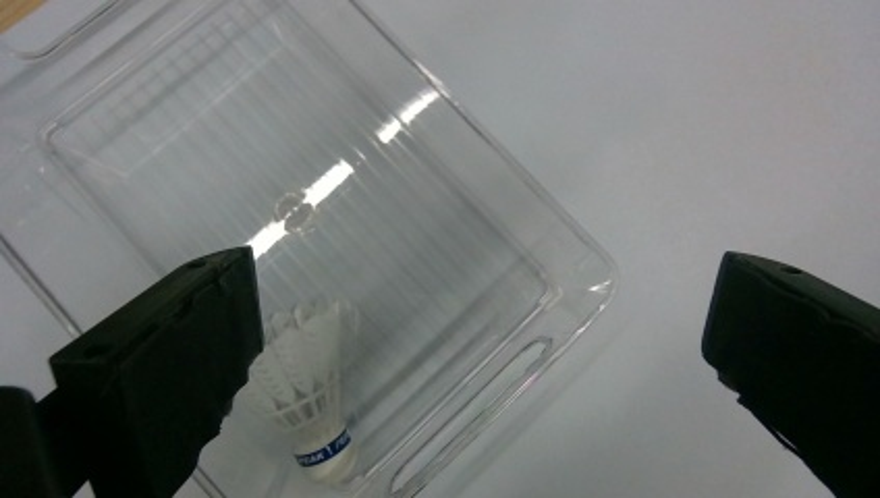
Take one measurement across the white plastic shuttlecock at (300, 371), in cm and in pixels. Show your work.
Physical size ≈ 7.7 cm
Opposite edges: (300, 306), (300, 463)
Apparent size = 463 − 306 = 157 px
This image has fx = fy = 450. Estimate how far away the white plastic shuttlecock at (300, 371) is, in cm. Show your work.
Distance = focal length × physical size / apparent size = 450 × 7.7 / 157 = 22.1 cm
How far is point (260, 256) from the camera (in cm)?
23.6
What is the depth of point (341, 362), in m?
0.231
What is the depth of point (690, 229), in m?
0.246
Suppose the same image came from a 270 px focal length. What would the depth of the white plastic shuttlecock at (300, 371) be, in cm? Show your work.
Distance = focal length × physical size / apparent size = 270 × 7.7 / 157 = 13.2 cm
